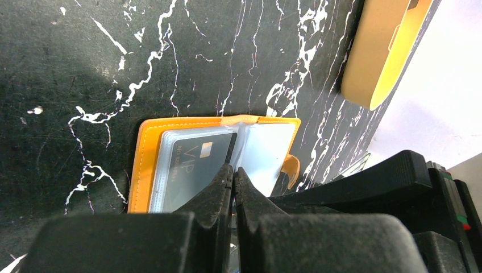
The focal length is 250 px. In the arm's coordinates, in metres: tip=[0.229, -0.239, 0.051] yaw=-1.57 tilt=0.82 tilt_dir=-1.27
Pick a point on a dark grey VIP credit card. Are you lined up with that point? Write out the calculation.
Dark grey VIP credit card: pixel (201, 153)
Where the gripper would land if it went straight down: (204, 148)
Error right in the picture ≈ -0.003 m
Error up in the picture ≈ -0.002 m
Picture right, in the arm's axes = (cos(yaw), sin(yaw)) = (cos(-1.57), sin(-1.57)) = (0.001, -1.000)
Picture up, in the arm's axes = (-sin(yaw), cos(yaw)) = (1.000, 0.001)
Move = error right × picture right + error up × picture up = -0.003 × (0.001, -1.000) + (-0.002) × (1.000, 0.001) = (-0.002, 0.003) m
Goal = tip + move = (0.229, -0.239) + (-0.002, 0.003) = (0.227, -0.236) m
Length of the move = √((-0.002)² + 0.003²) = 0.004 m
Lined up (within 0.02 m)? 0.004 < 0.02, so yes
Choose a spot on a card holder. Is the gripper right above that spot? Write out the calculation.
Card holder: pixel (186, 145)
Where the gripper would land if it went straight down: (204, 148)
Error right in the picture ≈ -0.012 m
Error up in the picture ≈ 0.010 m
Picture right, in the arm's axes = (cos(yaw), sin(yaw)) = (cos(-1.57), sin(-1.57)) = (0.001, -1.000)
Picture up, in the arm's axes = (-sin(yaw), cos(yaw)) = (1.000, 0.001)
Move = error right × picture right + error up × picture up = -0.012 × (0.001, -1.000) + 0.010 × (1.000, 0.001) = (0.010, 0.012) m
Goal = tip + move = (0.229, -0.239) + (0.010, 0.012) = (0.239, -0.227) m
Length of the move = √(0.010² + 0.012²) = 0.016 m
Lined up (within 0.02 m)? 0.016 < 0.02, so yes
